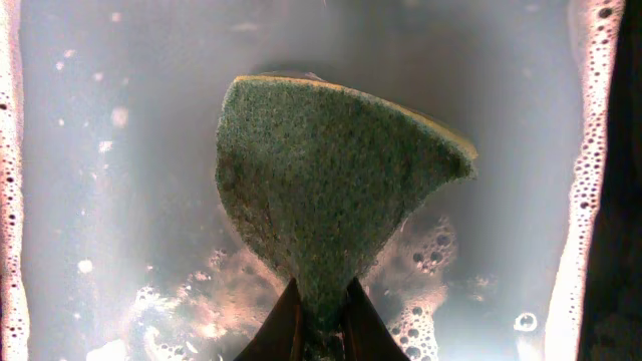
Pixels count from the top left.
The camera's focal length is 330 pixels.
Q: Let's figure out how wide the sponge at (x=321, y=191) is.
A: 61 millimetres
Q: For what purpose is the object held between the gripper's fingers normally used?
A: Scrubbing and cleaning surfaces
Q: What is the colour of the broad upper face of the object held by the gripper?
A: Dark green
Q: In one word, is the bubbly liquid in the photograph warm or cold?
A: Indeterminable
